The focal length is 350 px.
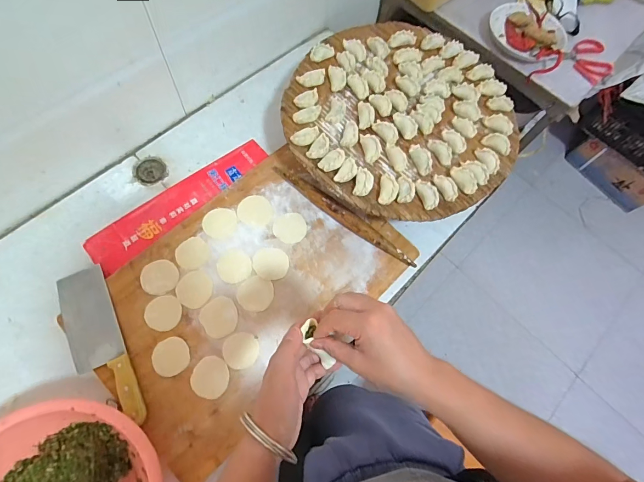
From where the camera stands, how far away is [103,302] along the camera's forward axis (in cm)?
59.8

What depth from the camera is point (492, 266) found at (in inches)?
62.11

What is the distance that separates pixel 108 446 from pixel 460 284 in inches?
52.46

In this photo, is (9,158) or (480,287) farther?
(480,287)

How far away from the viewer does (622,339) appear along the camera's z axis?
5.023ft

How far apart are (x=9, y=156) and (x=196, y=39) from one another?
40.7 centimetres

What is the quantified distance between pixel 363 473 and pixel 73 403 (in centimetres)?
40.7

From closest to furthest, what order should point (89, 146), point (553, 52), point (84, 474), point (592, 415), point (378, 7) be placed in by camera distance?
point (84, 474)
point (89, 146)
point (553, 52)
point (378, 7)
point (592, 415)

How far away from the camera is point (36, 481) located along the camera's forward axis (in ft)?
1.56

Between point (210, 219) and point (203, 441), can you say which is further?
point (210, 219)

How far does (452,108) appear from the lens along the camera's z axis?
2.342 ft

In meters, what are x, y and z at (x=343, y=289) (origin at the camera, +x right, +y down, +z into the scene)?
(0.041, 0.091, 0.656)

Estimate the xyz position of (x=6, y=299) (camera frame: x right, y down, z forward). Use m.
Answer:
(-0.564, 0.104, 0.608)

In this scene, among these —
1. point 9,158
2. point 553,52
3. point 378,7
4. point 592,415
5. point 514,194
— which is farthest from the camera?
point 514,194

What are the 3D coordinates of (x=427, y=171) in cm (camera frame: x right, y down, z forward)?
(19.1, -12.7, 63.9)

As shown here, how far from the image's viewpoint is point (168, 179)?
737 mm

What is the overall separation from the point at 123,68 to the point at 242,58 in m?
0.30

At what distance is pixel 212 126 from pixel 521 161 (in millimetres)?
1577

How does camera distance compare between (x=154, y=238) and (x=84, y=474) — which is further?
(x=154, y=238)

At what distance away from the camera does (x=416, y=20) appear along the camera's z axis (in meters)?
1.04

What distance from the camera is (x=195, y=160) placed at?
747mm

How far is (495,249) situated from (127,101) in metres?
1.54

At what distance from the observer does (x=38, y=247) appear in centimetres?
65.0
